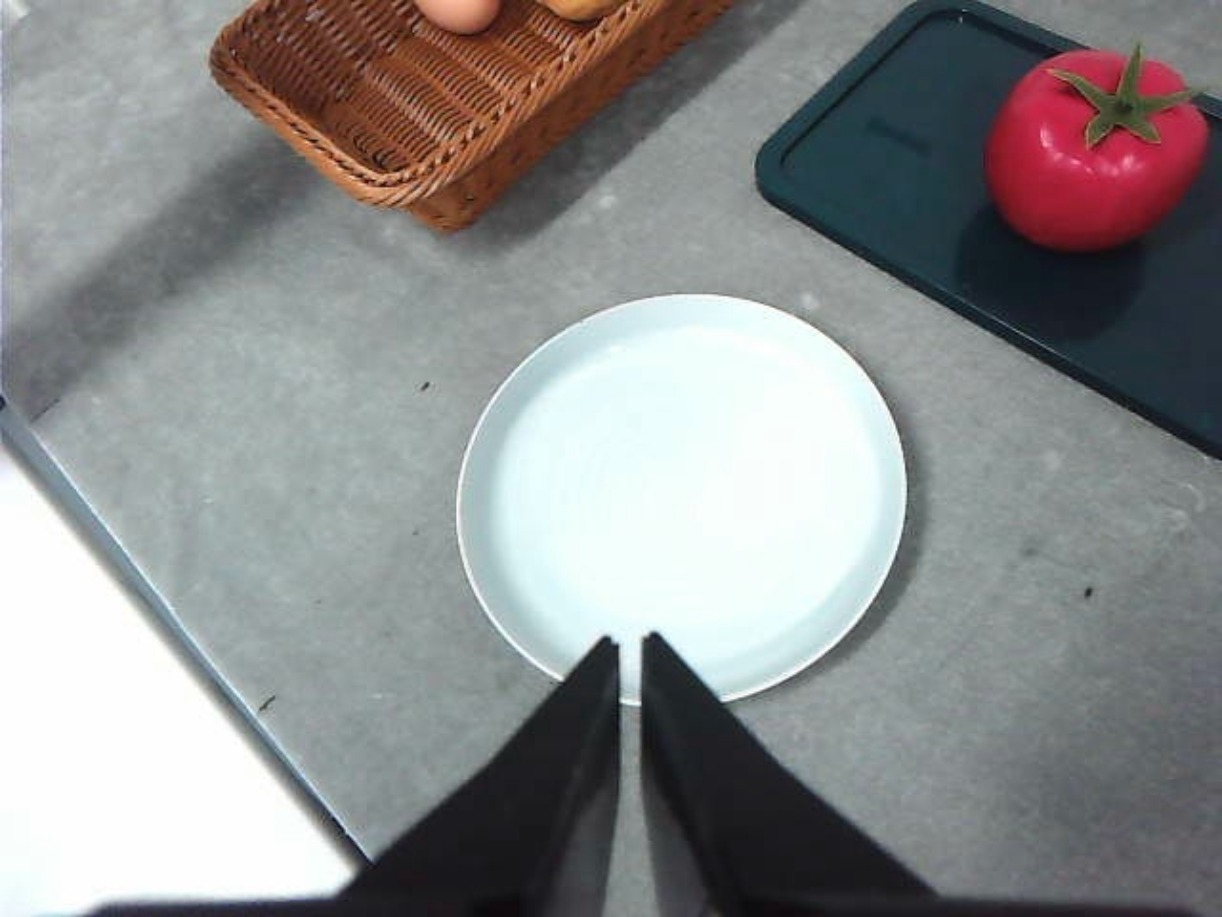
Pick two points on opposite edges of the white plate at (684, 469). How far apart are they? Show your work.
Real size ≈ 18.5 cm
Edges: (456, 506), (906, 488)
Size in pixels = sqrt((906 - 456)^2 + (506 - 488)^2) = 450 px
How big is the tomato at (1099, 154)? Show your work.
Real size ≈ 7.8 cm
Edges: (1023, 78), (1162, 217)
Size in pixels = sqrt((1162 - 1023)^2 + (217 - 78)^2) = 197 px
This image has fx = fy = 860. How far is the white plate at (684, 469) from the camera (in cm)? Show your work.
Distance = focal length * real size / size in pixels = 860 * 18.5 / 450 = 35.4 cm
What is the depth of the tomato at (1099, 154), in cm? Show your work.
Distance = focal length * real size / size in pixels = 860 * 7.8 / 197 = 34.1 cm
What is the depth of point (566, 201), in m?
0.455
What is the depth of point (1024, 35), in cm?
43.9
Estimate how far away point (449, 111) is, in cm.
48.7
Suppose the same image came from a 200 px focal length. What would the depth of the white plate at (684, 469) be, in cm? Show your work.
Distance = focal length * real size / size in pixels = 200 * 18.5 / 450 = 8.2 cm
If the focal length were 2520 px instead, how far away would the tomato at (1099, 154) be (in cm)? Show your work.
Distance = focal length * real size / size in pixels = 2520 * 7.8 / 197 = 99.8 cm
